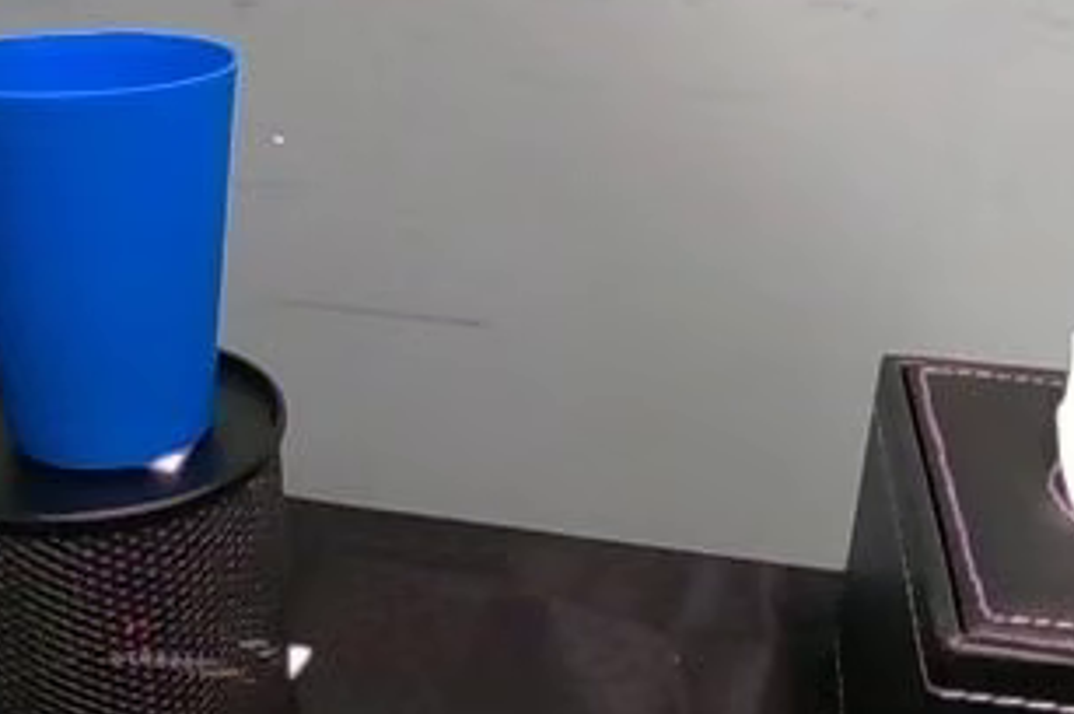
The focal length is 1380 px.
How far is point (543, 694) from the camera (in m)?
0.370
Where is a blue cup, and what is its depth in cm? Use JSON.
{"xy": [82, 141], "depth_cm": 25.0}
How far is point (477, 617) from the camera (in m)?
0.400
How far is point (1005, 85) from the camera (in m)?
0.608
